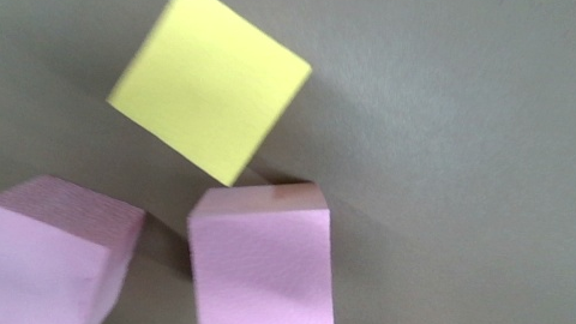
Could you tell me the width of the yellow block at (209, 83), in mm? In reality, the yellow block at (209, 83) is 62 millimetres wide.
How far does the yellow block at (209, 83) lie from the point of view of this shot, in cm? The yellow block at (209, 83) appears at a camera distance of 19.1 centimetres.
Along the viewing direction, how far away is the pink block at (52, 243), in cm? Along the camera's viewing axis, the pink block at (52, 243) is 20.9 centimetres out.
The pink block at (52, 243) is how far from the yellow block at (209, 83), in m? The distance of the yellow block at (209, 83) from the pink block at (52, 243) is about 0.102 metres.
